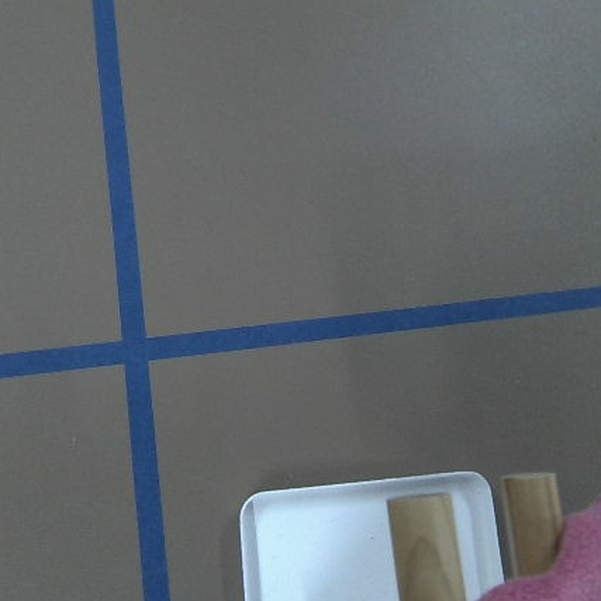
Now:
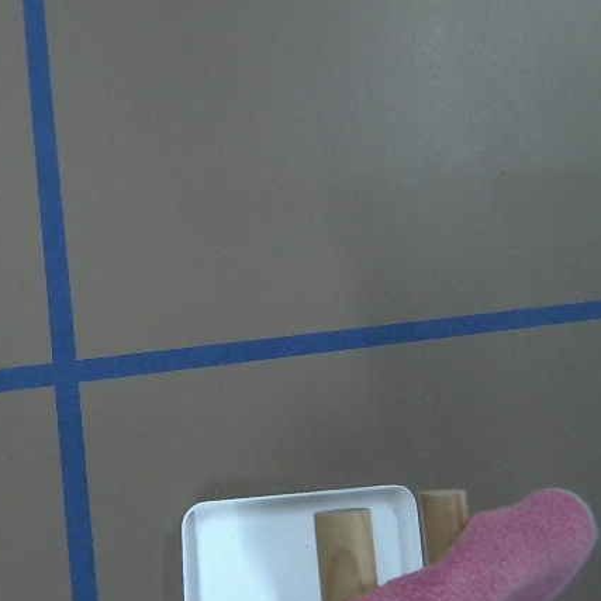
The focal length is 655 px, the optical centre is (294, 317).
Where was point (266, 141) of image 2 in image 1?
[339, 109]
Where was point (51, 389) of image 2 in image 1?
[121, 367]
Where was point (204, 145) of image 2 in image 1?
[275, 115]
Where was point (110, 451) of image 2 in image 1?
[180, 431]
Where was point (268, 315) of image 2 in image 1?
[342, 292]
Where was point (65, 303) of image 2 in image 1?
[134, 279]
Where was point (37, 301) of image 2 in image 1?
[106, 278]
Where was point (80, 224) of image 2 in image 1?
[149, 198]
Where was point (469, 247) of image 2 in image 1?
[559, 218]
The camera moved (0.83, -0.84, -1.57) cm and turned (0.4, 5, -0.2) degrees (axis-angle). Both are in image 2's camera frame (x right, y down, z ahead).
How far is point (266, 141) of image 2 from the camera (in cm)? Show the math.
Match in image 1: (339, 109)
Lens distortion: small
With the camera's turn undone = (339, 109) rotated by (-0.4, -5, 0.2) degrees = (282, 115)
Shift in y = 115 − 141 = -26 px
Pixels from centre = 115 − 317 = -202 px
Depth = (focal length × move down − pixels from centre × move ahead) ÷ shift = (655 × (-0.84) − (-202) × (-1.57)) ÷ (-26) = (-550.2 − 317.14) ÷ (-26) = -867.34 ÷ (-26) = 33.4 cm
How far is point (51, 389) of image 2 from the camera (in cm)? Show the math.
Match in image 1: (121, 367)
Lens distortion: small
With the camera's turn undone = (121, 367) rotated by (-0.4, -5, 0.2) degrees = (58, 372)
Shift in y = 372 − 389 = -17 px
Pixels from centre = 372 − 317 = 55 px
Depth = (focal length × move down − pixels from centre × move ahead) ÷ shift = (655 × (-0.84) − 55 × (-1.57)) ÷ (-17) = (-550.2 − (-86.35)) ÷ (-17) = -463.85 ÷ (-17) = 27.3 cm
